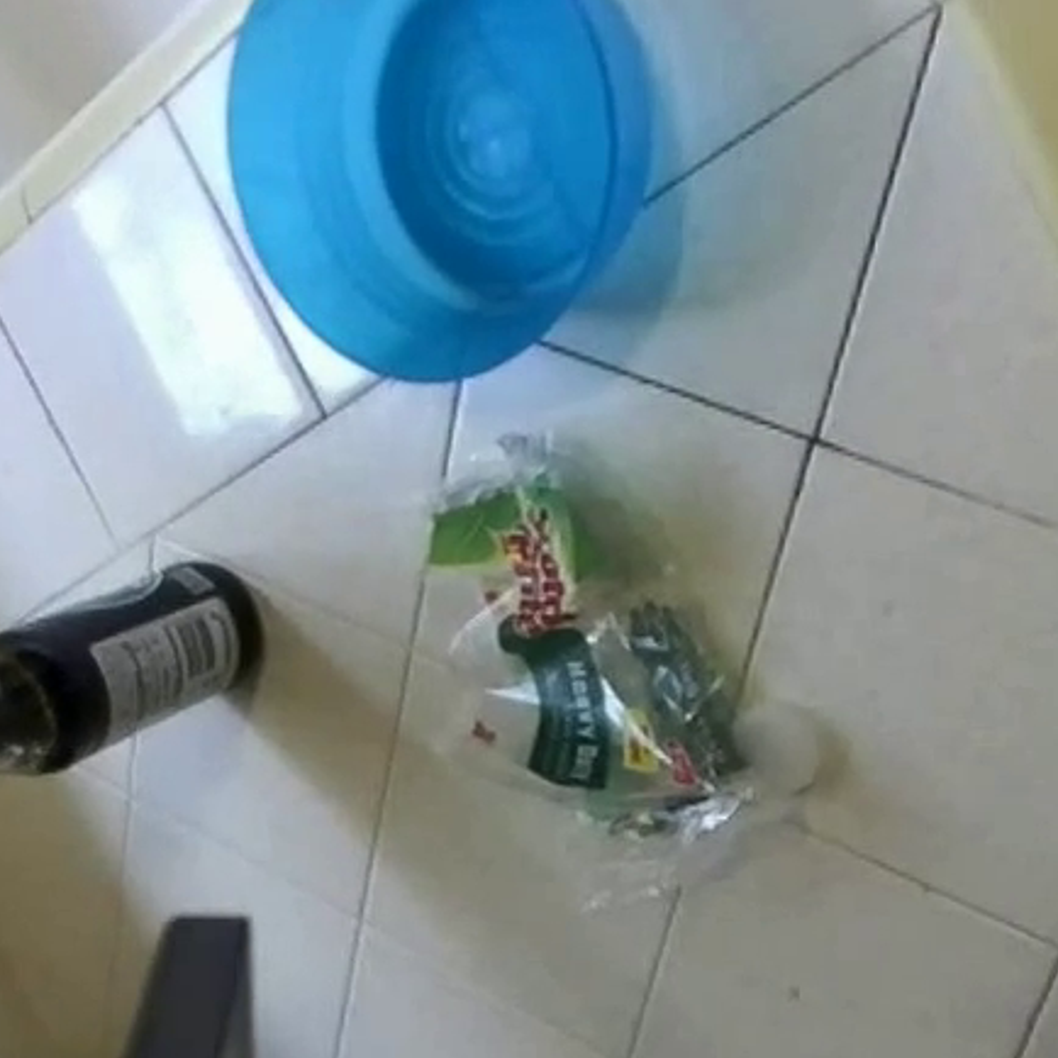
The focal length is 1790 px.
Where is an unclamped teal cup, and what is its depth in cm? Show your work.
Location: (440, 93)
Edge pixels: (230, 145), (652, 145)
Size in pixels = 652 - 230 = 422 px
Actual size: about 11.4 cm
Depth = focal length * actual size / size in pixels = 1790 * 11.4 / 422 = 48.4 cm
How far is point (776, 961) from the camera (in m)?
0.510
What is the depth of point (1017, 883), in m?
0.456
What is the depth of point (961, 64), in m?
0.392
